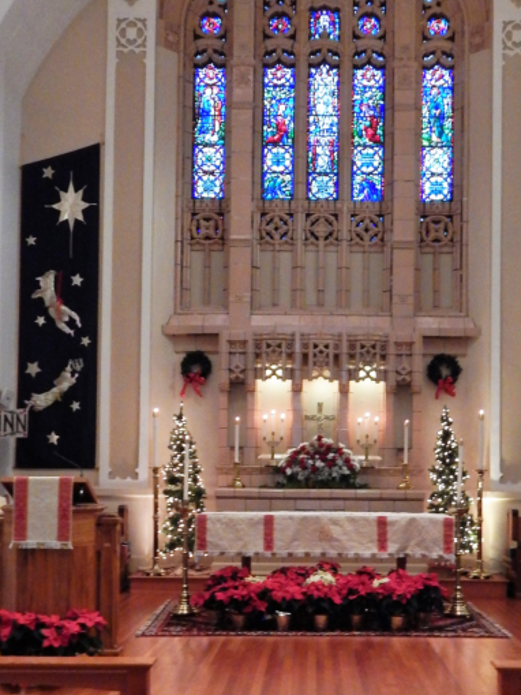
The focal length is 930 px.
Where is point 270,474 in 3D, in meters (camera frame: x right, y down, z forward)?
(0.13, 1.61, 11.73)

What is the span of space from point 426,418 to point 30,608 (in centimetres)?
670

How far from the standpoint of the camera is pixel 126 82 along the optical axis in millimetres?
12249

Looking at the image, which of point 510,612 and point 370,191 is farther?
point 370,191

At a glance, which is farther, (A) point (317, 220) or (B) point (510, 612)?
(A) point (317, 220)

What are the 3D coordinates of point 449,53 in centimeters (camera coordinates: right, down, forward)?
(248, -380, 1259)

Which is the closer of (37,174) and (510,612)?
(510,612)

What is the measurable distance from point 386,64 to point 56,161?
14.6ft

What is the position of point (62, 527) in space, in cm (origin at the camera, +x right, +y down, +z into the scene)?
(-132, 120, 620)

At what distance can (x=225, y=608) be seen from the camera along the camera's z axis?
25.2 ft

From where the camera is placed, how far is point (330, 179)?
12600 mm

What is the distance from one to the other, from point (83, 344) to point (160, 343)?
96cm

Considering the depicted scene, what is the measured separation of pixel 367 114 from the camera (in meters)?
12.7

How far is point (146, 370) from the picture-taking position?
11.7 metres

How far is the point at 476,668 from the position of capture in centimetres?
614

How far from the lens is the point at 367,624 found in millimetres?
7734

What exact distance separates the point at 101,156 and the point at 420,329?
14.8 ft

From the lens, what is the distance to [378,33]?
12.8 meters

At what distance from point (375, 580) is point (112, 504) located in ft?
14.2

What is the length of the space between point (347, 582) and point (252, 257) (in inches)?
218

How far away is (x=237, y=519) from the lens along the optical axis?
28.0 feet
